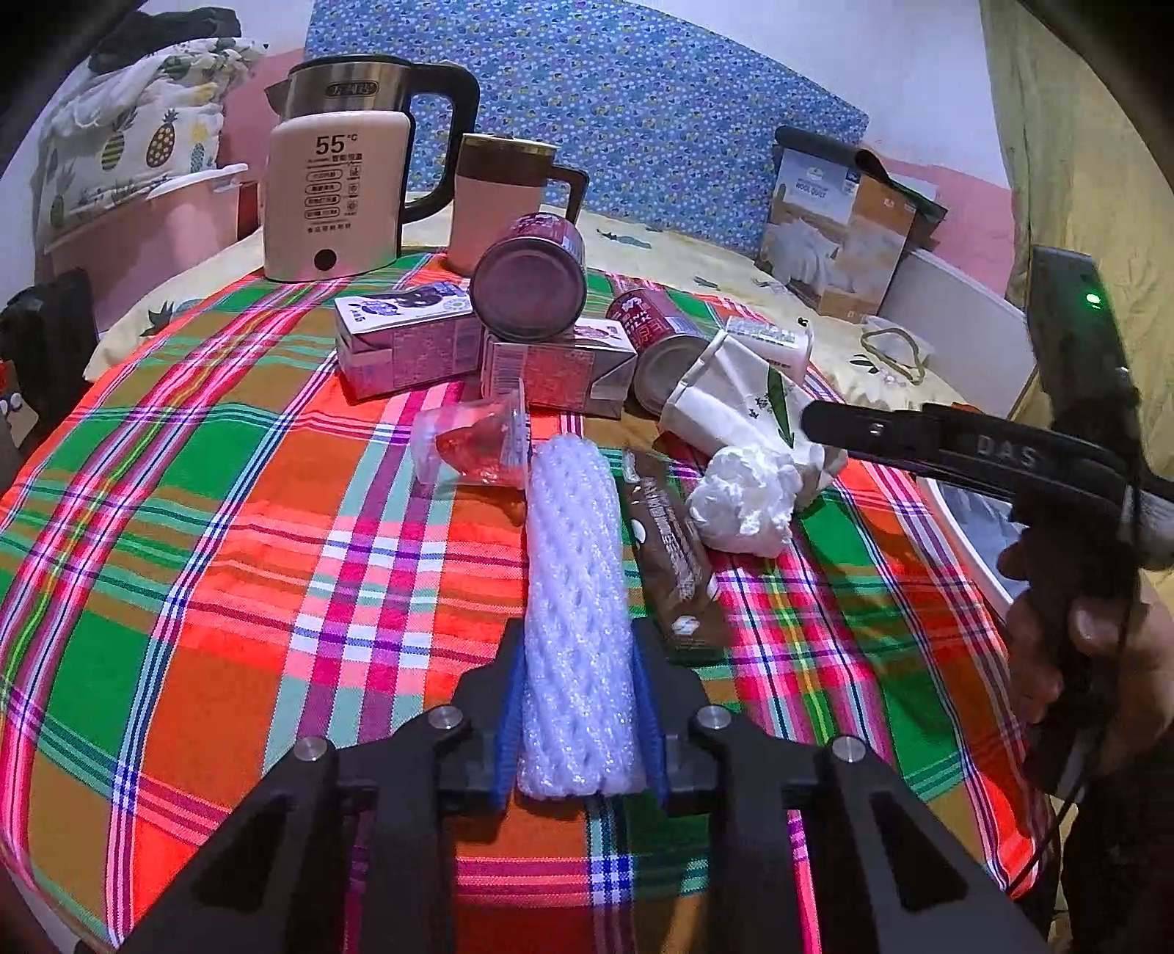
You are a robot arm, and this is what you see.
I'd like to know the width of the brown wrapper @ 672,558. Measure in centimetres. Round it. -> 2
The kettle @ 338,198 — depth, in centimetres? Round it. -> 27
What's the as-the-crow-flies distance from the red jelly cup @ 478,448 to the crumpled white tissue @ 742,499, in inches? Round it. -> 4
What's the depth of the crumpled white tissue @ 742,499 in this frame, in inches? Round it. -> 6
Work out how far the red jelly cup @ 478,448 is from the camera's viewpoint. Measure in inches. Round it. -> 6
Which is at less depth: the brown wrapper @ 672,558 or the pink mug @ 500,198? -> brown wrapper
